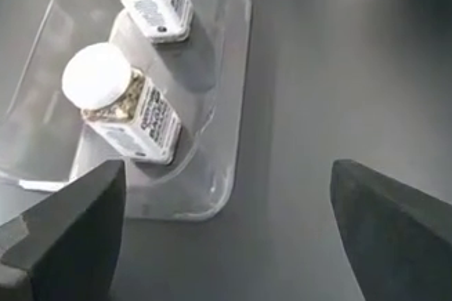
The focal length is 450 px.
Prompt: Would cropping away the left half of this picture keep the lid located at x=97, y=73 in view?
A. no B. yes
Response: A.

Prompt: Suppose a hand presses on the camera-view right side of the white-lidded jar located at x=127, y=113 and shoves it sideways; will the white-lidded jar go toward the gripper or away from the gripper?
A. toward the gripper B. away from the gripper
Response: B.

